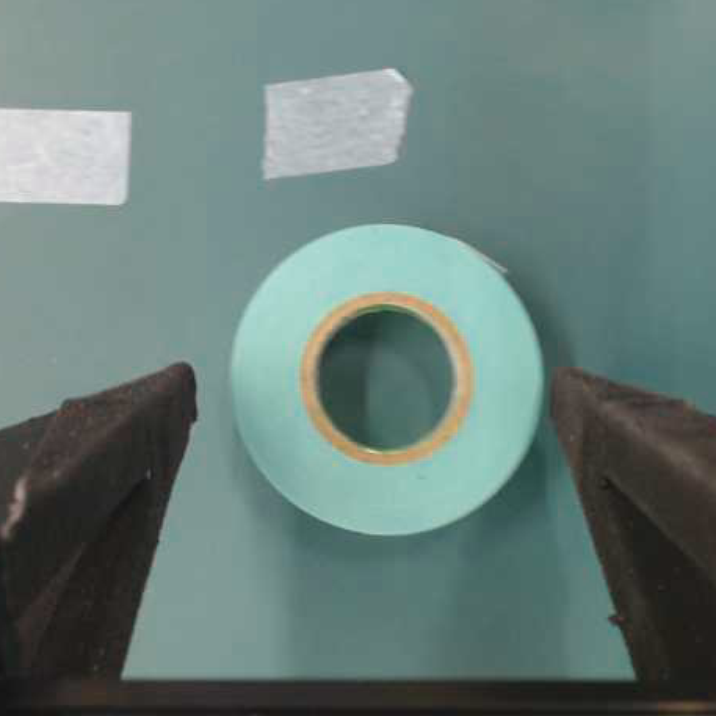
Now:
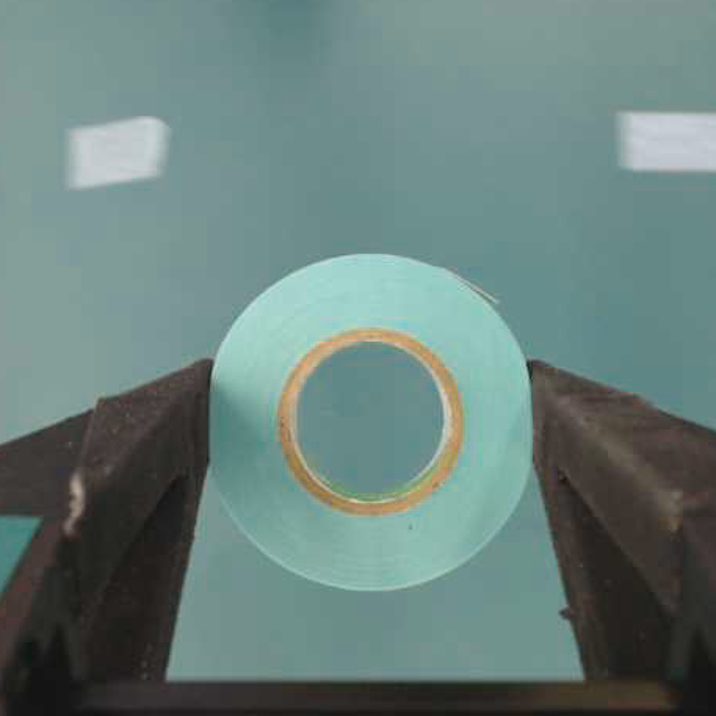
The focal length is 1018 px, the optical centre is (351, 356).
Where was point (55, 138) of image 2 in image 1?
[241, 96]
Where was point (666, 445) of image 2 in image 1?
on the gripper
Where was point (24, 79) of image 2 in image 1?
[198, 1]
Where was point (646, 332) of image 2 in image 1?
out of view
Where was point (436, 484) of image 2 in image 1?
moved
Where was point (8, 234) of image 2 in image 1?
[159, 243]
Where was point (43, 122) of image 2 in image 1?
[223, 71]
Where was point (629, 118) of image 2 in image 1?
out of view
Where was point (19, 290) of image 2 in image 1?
[171, 333]
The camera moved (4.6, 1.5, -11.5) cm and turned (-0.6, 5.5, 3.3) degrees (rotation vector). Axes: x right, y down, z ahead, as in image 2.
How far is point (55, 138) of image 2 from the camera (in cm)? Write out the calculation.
Match in image 1: (241, 96)
Lens distortion: small
With the camera's turn undone = (241, 96) rotated by (0.6, -5.5, -3.3) degrees = (125, 90)
Disparity in x = 125 − 55 = 70 px
Pixels from centre = 125 − 351 = -226 px
Depth = (focal length × move right − pixels from centre × move ahead) ÷ disparity = (1018 × 4.6 − (-226) × (-11.5)) ÷ 70 = (4682.8 − 2599) ÷ 70 = 2083.8 ÷ 70 = 29.8 cm
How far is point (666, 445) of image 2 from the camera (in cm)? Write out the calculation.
Match in image 1: it moves with the camera, so can't triangulate
Estimated depth ≈ 11.1 cm
